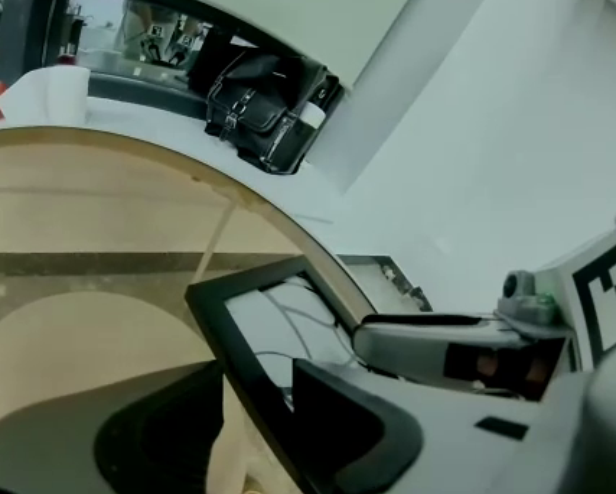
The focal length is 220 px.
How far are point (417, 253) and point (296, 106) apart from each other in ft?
4.42

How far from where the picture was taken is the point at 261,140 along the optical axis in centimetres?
45.8

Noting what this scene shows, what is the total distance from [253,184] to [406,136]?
0.49 metres

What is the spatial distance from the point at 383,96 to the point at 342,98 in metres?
0.14

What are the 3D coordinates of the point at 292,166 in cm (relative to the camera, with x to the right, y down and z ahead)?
(-3.6, -20.5, 54.3)

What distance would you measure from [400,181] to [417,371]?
0.83 metres

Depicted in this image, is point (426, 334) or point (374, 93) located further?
point (374, 93)

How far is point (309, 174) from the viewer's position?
0.67 meters

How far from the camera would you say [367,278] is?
1.35m

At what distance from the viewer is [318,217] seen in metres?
0.74

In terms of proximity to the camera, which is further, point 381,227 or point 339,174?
point 381,227

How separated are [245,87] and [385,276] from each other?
1.42 metres

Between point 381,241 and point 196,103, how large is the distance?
1.10m

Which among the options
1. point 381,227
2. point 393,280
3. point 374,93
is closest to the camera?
point 374,93

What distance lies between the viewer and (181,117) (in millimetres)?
481

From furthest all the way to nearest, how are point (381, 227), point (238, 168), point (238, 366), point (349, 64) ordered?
point (381, 227) → point (349, 64) → point (238, 168) → point (238, 366)

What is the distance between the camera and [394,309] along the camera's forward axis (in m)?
1.30

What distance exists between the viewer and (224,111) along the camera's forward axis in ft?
1.41

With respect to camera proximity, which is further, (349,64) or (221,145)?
(349,64)

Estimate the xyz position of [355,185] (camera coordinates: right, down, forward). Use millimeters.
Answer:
(154, -195, 697)

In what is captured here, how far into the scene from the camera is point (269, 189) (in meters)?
0.53

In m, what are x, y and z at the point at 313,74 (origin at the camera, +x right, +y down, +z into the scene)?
(0.030, -0.399, 0.442)

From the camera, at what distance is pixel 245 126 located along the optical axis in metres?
0.44
